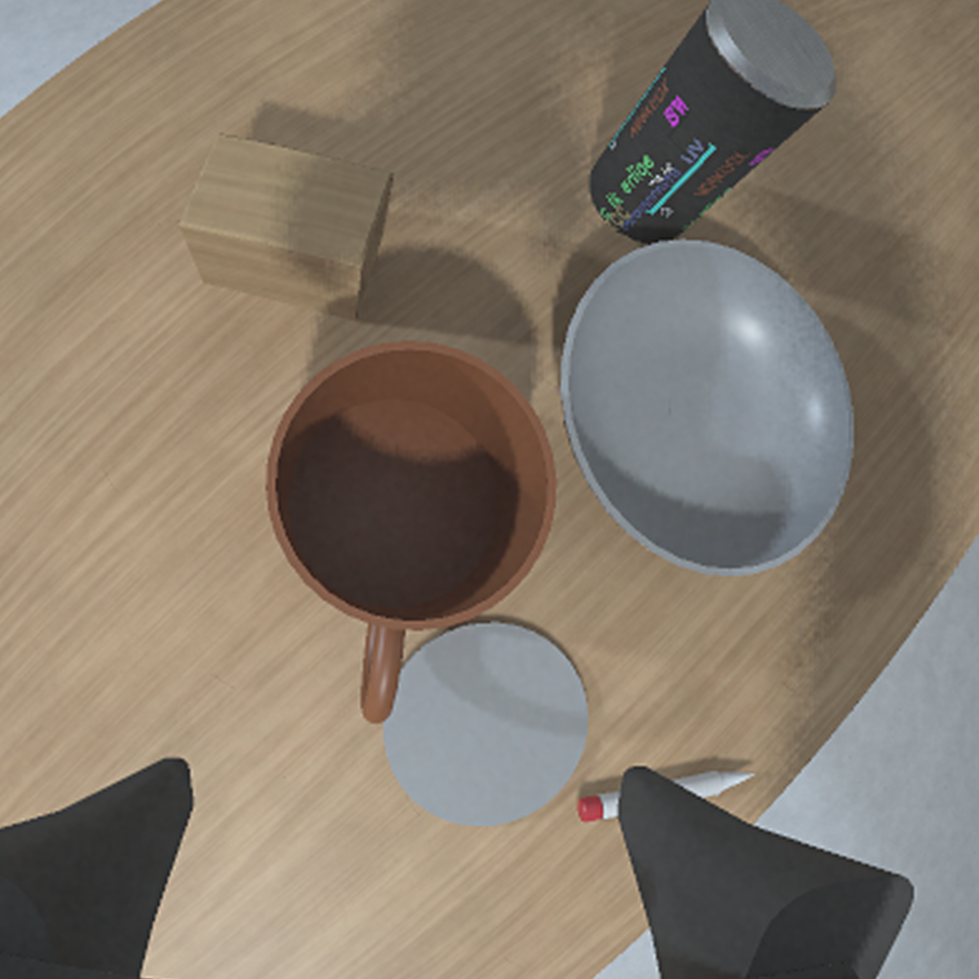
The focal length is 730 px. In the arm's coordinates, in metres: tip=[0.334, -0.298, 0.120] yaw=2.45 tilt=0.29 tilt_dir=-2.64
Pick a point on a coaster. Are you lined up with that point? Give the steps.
Coaster: at (486, 724)
Spot straight below the gripper: (357, 652)
Gap right in the picture ≈ 0.055 m
Gap up in the picture ≈ -0.030 m
Picture right, in the arm's axes = (cos(yaw), sin(yaw)) = (cos(2.45), sin(2.45)) = (-0.770, 0.638)
Picture up, in the arm's axes = (-sin(yaw), cos(yaw)) = (-0.638, -0.770)
Move = gap right · picture right + gap up · picture up = 0.055 · (-0.770, 0.638) + (-0.030) · (-0.638, -0.770) = (-0.023, 0.058) m
Goal = tip + move = (0.334, -0.298) + (-0.023, 0.058) = (0.311, -0.240) m
Length of the move = √((-0.023)² + 0.058²) = 0.062 m
Lined up (within 0.02 m)? 0.062 ≥ 0.02, so no
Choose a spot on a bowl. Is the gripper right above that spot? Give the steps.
Bowl: at (707, 406)
Spot straight below the gripper: (357, 652)
Gap right in the picture ≈ 0.157 m
Gap up in the picture ≈ 0.112 m
Picture right, in the arm's axes = (cos(yaw), sin(yaw)) = (cos(2.45), sin(2.45)) = (-0.770, 0.638)
Picture up, in the arm's axes = (-sin(yaw), cos(yaw)) = (-0.638, -0.770)
Move = gap right · picture right + gap up · picture up = 0.157 · (-0.770, 0.638) + 0.112 · (-0.638, -0.770) = (-0.192, 0.014) m
Goal = tip + move = (0.334, -0.298) + (-0.192, 0.014) = (0.142, -0.284) m
Length of the move = √((-0.192)² + 0.014²) = 0.193 m
Lined up (within 0.02 m)? 0.193 ≥ 0.02, so no
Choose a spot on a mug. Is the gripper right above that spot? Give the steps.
Mug: at (409, 494)
Spot straight below the gripper: (357, 652)
Gap right in the picture ≈ 0.020 m
Gap up in the picture ≈ 0.065 m
Picture right, in the arm's axes = (cos(yaw), sin(yaw)) = (cos(2.45), sin(2.45)) = (-0.770, 0.638)
Picture up, in the arm's axes = (-sin(yaw), cos(yaw)) = (-0.638, -0.770)
Move = gap right · picture right + gap up · picture up = 0.020 · (-0.770, 0.638) + 0.065 · (-0.638, -0.770) = (-0.057, -0.037) m
Goal = tip + move = (0.334, -0.298) + (-0.057, -0.037) = (0.277, -0.335) m
Length of the move = √((-0.057)² + (-0.037)²) = 0.068 m
Lined up (within 0.02 m)? 0.068 ≥ 0.02, so no
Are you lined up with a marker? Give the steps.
Marker: at (697, 782)
Spot straight below the gripper: (357, 652)
Gap right in the picture ≈ 0.154 m
Gap up in the picture ≈ -0.059 m
Picture right, in the arm's axes = (cos(yaw), sin(yaw)) = (cos(2.45), sin(2.45)) = (-0.770, 0.638)
Picture up, in the arm's axes = (-sin(yaw), cos(yaw)) = (-0.638, -0.770)
Move = gap right · picture right + gap up · picture up = 0.154 · (-0.770, 0.638) + (-0.059) · (-0.638, -0.770) = (-0.081, 0.144) m
Goal = tip + move = (0.334, -0.298) + (-0.081, 0.144) = (0.253, -0.154) m
Length of the move = √((-0.081)² + 0.144²) = 0.165 m
Lined up (within 0.02 m)? 0.165 ≥ 0.02, so no
